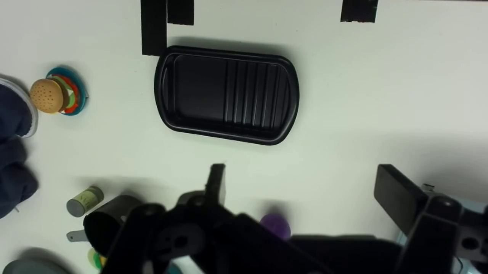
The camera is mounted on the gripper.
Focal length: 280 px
Q: How long is the black rectangular tray near column 200, row 89 in reality?
1) 5.6 in 2) 10.2 in 3) 18.4 in 4) 33.2 in
A: 2
Q: How far does the white worktop near column 323, row 160 sit from the black rectangular tray near column 200, row 89?
1) 2.9 in 2) 10.1 in 3) 5.4 in 4) 19.0 in
A: 2
Q: Let's figure out how wide the black rectangular tray near column 200, row 89 is.
1) 10.4 in 2) 3.5 in 3) 6.0 in 4) 2.0 in
A: 3
Q: Depth estimate for the black rectangular tray near column 200, row 89, please.
1) 8.0 in 2) 19.9 in 3) 12.6 in 4) 31.4 in
A: 2
Q: Depth to the white worktop near column 323, row 160, please.
1) 19.8 in 2) 31.2 in
A: 1
